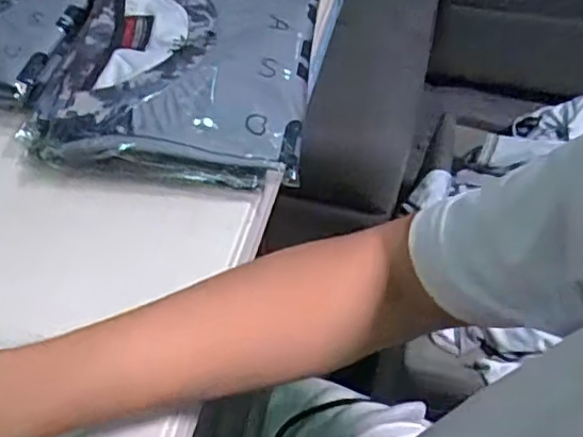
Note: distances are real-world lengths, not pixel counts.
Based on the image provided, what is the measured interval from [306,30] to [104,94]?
183mm

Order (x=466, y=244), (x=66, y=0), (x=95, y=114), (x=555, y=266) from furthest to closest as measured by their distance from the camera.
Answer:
1. (x=66, y=0)
2. (x=95, y=114)
3. (x=466, y=244)
4. (x=555, y=266)

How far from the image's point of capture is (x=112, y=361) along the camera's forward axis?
32.3cm

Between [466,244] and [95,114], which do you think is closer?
[466,244]

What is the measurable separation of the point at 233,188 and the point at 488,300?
0.740 ft

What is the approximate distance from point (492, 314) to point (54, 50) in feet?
1.449

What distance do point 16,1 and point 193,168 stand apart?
28.3cm

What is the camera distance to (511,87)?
5.763ft

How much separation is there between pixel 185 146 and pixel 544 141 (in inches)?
31.26

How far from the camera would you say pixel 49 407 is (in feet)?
1.008

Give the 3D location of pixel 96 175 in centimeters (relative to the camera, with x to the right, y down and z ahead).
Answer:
(-15.8, -3.5, 49.6)

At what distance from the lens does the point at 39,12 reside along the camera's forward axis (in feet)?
1.920

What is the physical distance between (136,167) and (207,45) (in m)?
0.123

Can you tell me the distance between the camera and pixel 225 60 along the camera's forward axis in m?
0.509

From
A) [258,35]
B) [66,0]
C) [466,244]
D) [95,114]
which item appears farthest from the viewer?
[66,0]

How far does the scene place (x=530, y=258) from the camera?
0.309 meters

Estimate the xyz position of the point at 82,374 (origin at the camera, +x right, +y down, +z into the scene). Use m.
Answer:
(-0.107, 0.080, 0.316)

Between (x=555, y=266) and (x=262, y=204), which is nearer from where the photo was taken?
(x=555, y=266)

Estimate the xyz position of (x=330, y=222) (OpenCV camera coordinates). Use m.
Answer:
(0.066, 0.006, 1.165)

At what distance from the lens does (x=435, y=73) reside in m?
1.668

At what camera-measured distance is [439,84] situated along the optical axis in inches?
67.26

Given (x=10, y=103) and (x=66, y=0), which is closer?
(x=10, y=103)

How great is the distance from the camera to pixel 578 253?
29.3 centimetres
